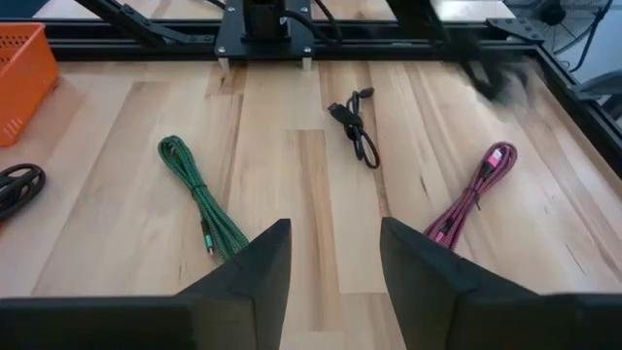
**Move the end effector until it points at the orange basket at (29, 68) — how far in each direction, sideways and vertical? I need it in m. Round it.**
left by 0.31, up by 0.05

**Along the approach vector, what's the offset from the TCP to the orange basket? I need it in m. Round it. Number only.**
0.26

